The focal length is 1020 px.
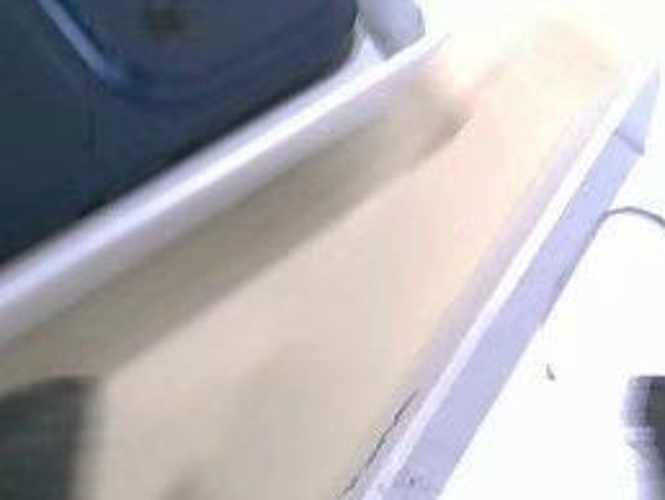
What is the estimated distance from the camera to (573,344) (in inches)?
6.82

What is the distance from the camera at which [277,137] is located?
0.152 m

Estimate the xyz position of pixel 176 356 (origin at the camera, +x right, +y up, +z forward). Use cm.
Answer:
(-2.2, -1.5, 14.4)

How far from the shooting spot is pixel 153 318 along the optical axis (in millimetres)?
145

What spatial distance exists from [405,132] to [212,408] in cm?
6.5

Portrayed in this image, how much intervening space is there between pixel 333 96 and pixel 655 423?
78 mm

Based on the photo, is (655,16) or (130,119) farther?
(655,16)

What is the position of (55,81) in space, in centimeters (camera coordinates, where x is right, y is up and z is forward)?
(-3.6, 2.2, 13.1)

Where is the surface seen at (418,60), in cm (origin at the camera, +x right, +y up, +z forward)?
(1.4, 3.2, 17.6)

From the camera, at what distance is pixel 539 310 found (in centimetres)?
17.3

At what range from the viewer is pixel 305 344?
154mm

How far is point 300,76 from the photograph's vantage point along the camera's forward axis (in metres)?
0.154

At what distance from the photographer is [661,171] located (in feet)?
0.662

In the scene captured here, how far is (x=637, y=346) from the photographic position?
0.179 metres

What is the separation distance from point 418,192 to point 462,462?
1.87 inches

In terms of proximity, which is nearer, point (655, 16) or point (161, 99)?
point (161, 99)

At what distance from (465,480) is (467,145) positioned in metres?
0.062

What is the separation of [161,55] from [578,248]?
0.276 feet

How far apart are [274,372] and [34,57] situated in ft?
0.181

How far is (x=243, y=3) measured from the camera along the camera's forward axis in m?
0.149
